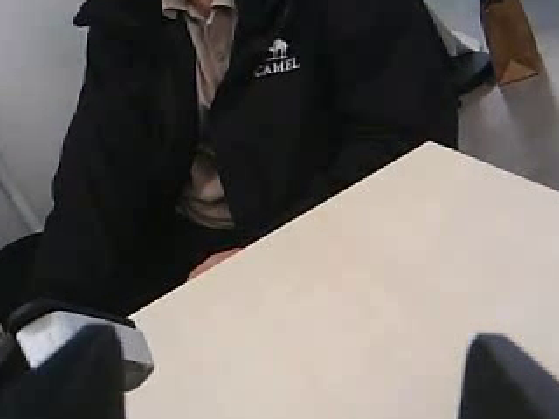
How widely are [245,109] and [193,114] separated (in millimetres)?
76

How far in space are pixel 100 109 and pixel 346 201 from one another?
15.27 inches

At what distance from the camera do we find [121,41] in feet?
3.623

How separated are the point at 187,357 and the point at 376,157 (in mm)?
407

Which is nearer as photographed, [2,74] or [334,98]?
[334,98]

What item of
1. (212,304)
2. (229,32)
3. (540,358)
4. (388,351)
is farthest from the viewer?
(229,32)

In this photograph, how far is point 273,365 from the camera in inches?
28.60

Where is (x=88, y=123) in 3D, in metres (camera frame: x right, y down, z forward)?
(-0.255, -0.115, 1.142)

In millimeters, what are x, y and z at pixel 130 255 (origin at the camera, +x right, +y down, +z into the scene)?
(-204, 63, 1180)

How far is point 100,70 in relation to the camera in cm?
112.8

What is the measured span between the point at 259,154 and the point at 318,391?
0.498 m

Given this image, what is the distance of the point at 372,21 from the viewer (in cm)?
107.3

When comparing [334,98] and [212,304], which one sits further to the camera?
[334,98]

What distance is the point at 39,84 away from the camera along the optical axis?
9.764 ft

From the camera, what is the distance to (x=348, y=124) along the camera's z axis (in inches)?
44.11

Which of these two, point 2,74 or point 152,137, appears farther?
point 2,74

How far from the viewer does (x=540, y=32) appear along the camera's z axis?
10.444 feet

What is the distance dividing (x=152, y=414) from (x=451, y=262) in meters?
0.286

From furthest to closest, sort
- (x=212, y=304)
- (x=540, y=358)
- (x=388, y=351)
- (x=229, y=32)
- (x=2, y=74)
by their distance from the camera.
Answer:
1. (x=2, y=74)
2. (x=229, y=32)
3. (x=212, y=304)
4. (x=388, y=351)
5. (x=540, y=358)

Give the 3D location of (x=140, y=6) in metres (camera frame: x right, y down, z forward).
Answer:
(-0.176, -0.258, 1.081)

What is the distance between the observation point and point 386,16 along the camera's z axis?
3.548 feet

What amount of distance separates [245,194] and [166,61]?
20.1 centimetres

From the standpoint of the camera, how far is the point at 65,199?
3.839 feet
